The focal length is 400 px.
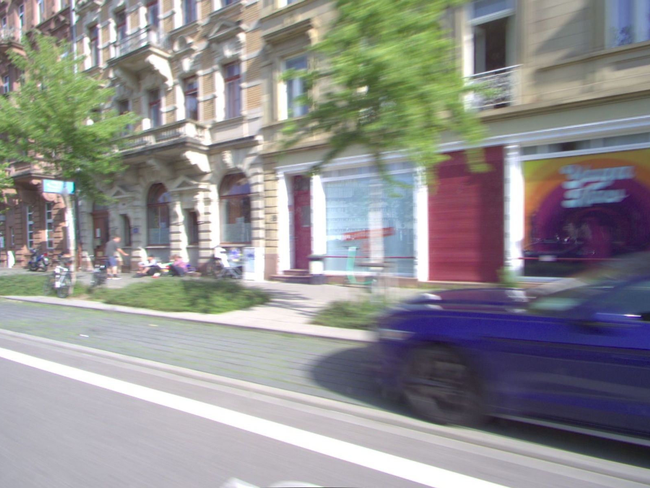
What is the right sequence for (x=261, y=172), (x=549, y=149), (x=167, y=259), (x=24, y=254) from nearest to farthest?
(x=549, y=149)
(x=261, y=172)
(x=167, y=259)
(x=24, y=254)

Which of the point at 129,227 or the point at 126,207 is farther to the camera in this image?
the point at 129,227

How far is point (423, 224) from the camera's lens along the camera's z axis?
11306 millimetres

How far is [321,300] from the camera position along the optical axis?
9.37m

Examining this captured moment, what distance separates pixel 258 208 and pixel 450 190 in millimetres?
6588

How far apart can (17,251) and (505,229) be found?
2740cm

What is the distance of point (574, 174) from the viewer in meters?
9.65

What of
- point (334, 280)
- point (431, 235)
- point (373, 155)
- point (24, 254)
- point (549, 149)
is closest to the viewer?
point (373, 155)

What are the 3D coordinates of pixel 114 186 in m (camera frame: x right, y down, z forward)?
(-10.02, -2.61, 18.65)

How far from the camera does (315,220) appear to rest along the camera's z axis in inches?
513

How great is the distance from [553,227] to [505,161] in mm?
1933

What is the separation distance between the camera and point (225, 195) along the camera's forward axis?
50.6 ft

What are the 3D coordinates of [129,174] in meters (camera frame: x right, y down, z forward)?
(-8.57, -2.91, 17.19)

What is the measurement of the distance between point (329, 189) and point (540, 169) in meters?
5.98

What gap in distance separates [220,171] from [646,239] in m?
12.8

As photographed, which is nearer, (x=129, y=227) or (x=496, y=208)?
(x=496, y=208)

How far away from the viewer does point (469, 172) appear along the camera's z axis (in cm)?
1075

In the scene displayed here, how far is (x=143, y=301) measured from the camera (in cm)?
907

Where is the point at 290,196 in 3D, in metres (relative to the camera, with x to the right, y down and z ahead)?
(-1.24, -1.63, 14.12)

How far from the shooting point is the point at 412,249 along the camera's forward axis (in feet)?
38.2

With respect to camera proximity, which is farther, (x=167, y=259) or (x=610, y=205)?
(x=167, y=259)

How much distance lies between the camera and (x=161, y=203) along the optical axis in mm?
17373

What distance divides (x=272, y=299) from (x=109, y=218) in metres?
15.6
